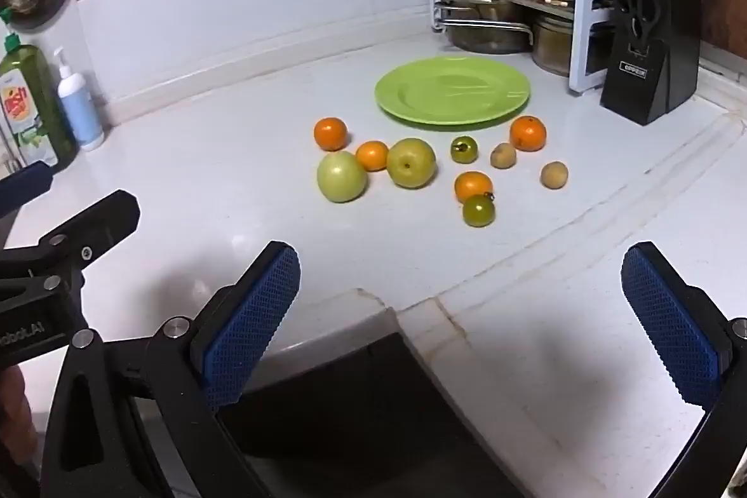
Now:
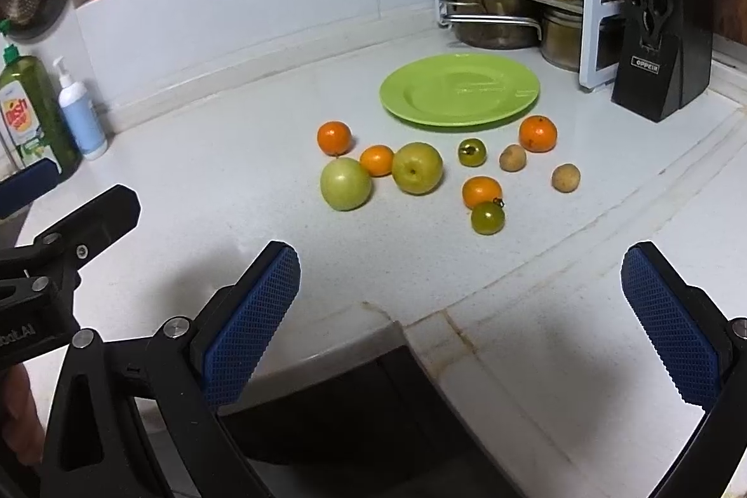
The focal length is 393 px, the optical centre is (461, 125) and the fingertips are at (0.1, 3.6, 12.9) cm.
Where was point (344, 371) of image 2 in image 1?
[336, 358]
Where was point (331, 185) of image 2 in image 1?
[327, 178]
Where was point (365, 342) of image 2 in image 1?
[358, 327]
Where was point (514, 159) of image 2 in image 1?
[505, 157]
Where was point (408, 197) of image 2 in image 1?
[401, 191]
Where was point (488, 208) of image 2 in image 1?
[479, 202]
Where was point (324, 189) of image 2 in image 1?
[320, 182]
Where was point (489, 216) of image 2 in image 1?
[479, 209]
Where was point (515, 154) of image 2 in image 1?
[505, 152]
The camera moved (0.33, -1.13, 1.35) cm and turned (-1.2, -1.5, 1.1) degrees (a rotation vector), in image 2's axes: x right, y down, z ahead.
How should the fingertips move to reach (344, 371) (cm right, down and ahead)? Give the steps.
Match in image 1: (336, 358)
Lens distortion: too large to triangulate
Depth by eye: about 24.4 cm
Right of the camera: about -8.8 cm
Down from the camera: about 18.5 cm
From the fingertips = (right, down, depth) - fingertips = (-8.8, 18.5, 24.4) - (0.1, 3.6, 12.9) = (-8.9, 14.9, 11.5) cm
Is that point where the fingertips would close? no
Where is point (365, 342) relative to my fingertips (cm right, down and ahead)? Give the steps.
Match in image 1: (358, 327)
Lens distortion: too large to triangulate
Depth by eye: about 24.7 cm
Right of the camera: about -6.9 cm
Down from the camera: about 15.6 cm
From the fingertips = (right, down, depth) - fingertips = (-6.9, 15.6, 24.7) - (0.1, 3.6, 12.9) = (-7.0, 12.0, 11.8) cm
Is that point where the fingertips would close? no
